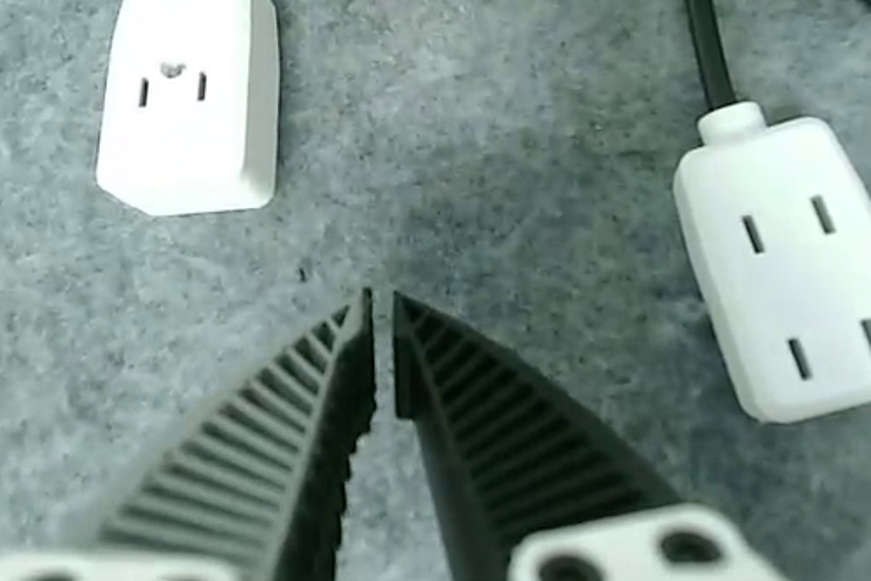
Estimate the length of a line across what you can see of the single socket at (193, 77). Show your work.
Physical size ≈ 3.3 cm
Edges: (107, 77), (278, 77)
Apparent size = 278 − 107 = 171 px
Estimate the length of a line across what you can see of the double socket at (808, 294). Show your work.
Physical size ≈ 5.6 cm
Edges: (742, 104), (847, 406)
Apparent size = √((847 − 742)² + (406 − 104)²) = 320 px
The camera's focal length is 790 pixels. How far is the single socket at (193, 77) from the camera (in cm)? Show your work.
Distance = focal length × physical size ÷ apparent size = 790 × 3.3 ÷ 171 = 15.2 cm
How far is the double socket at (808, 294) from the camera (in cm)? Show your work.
Distance = focal length × physical size ÷ apparent size = 790 × 5.6 ÷ 320 = 13.8 cm
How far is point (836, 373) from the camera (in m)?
0.128
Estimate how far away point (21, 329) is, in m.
0.172
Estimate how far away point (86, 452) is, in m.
0.165
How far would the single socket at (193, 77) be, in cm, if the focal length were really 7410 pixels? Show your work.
Distance = focal length × physical size ÷ apparent size = 7410 × 3.3 ÷ 171 = 143.0 cm
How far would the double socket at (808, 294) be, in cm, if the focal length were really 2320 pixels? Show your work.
Distance = focal length × physical size ÷ apparent size = 2320 × 5.6 ÷ 320 = 40.6 cm
